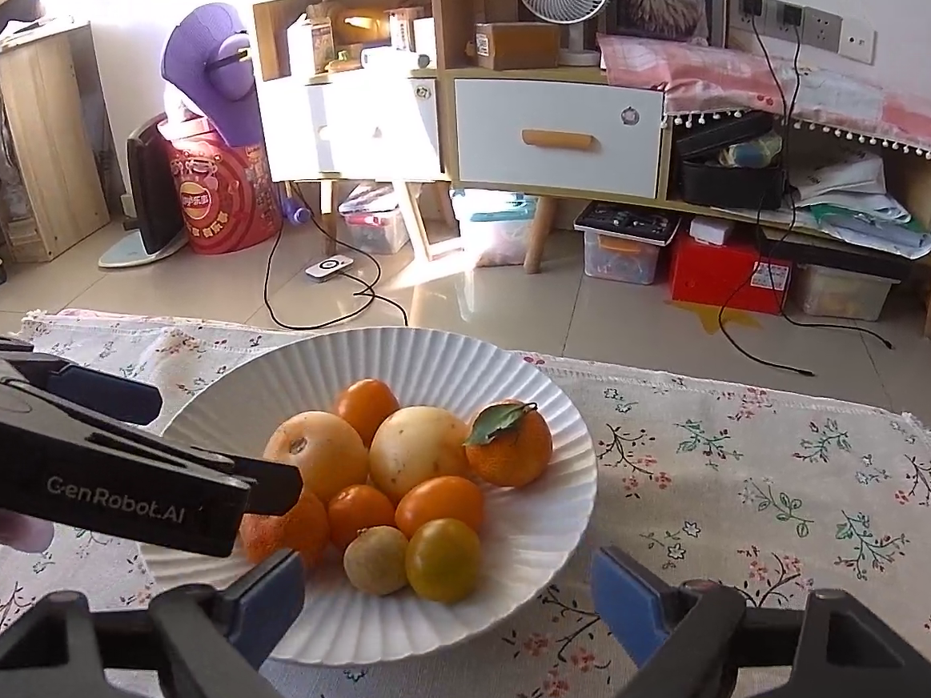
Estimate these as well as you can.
1. So the gripper opens to 70 mm. Is the small orange fruit at (507, 445) narrow enough for it? (Y/N)
Y.
2. Hey, how would you shift the small orange fruit at (507, 445) so it ends up where the white ribbed bowl at (534, 528) is? Use the camera's left/right, up/down and forward/back. Answer in millimeters.
right: 11; down: 34; back: 6
